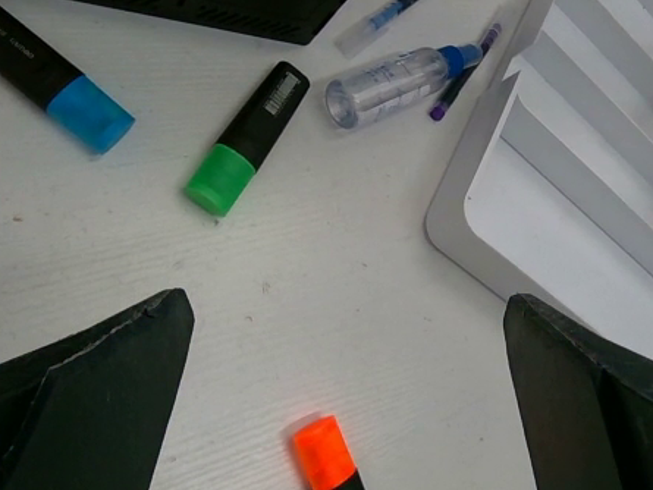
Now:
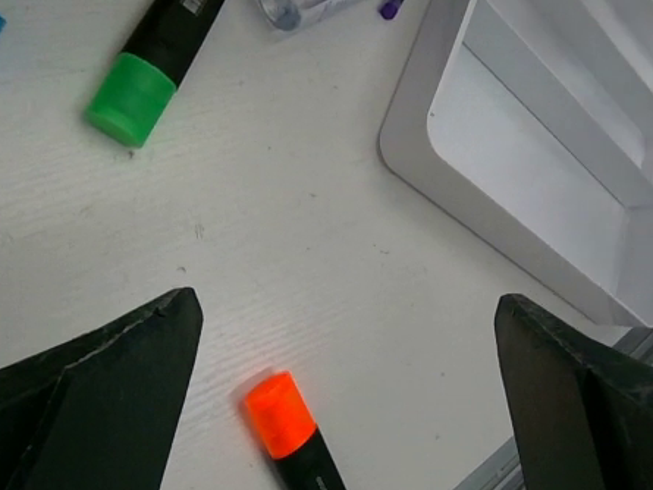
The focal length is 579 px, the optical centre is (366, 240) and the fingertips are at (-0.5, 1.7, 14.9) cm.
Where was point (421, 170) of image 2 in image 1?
[461, 247]
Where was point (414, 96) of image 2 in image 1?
[456, 182]
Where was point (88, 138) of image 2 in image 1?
[185, 208]
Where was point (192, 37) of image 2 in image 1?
[271, 132]
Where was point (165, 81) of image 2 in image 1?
[247, 165]
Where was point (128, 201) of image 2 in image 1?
[211, 259]
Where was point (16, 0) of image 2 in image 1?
[144, 105]
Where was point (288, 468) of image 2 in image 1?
out of view
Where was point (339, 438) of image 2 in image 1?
out of view
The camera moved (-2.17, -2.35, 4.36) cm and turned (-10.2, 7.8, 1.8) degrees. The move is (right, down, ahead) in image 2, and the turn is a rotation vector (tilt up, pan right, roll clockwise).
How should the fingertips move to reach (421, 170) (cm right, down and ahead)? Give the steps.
Same point in image 1: (461, 247)
Lens distortion: small
Without the rotation = (461, 247) rotated by (10.2, -7.8, -1.8) degrees = (380, 142)
Shift in x = 380 - 421 = -41 px
Pixels from centre = 380 - 366 = 14 px
Depth = (focal length · move right - pixels from centre · move ahead) / shift = (579 · (-2.17) - 14 · 4.36) / (-41) = (-1256.43 - 61.04) / (-41) = -1317.47 / (-41) = 32.1 cm
Right of the camera = (x - centre x) · depth / focal length = (421 - 366) · 32.1 / 579 = 3.0 cm
Down from the camera = (y - centre y) · depth / focal length = (170 - 240) · 32.1 / 579 = -3.9 cm
Offset = (right, down, depth) - fingertips = (3.0, -3.9, 32.1) - (-0.5, 1.7, 14.9) = (3.5, -5.6, 17.2) cm
Would closing now pinch that exact spot? no
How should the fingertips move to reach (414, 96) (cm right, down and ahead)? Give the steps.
Same point in image 1: (456, 182)
Lens distortion: small
Without the rotation = (456, 182) rotated by (10.2, -7.8, -1.8) degrees = (374, 74)
Shift in x = 374 - 414 = -40 px
Pixels from centre = 374 - 366 = 8 px
Depth = (focal length · move right - pixels from centre · move ahead) / shift = (579 · (-2.17) - 8 · 4.36) / (-40) = (-1256.43 - 34.88) / (-40) = -1291.31 / (-40) = 32.3 cm
Right of the camera = (x - centre x) · depth / focal length = (414 - 366) · 32.3 / 579 = 2.7 cm
Down from the camera = (y - centre y) · depth / focal length = (96 - 240) · 32.3 / 579 = -8.0 cm
Offset = (right, down, depth) - fingertips = (2.7, -8.0, 32.3) - (-0.5, 1.7, 14.9) = (3.2, -9.7, 17.4) cm
Would closing now pinch that exact spot? no
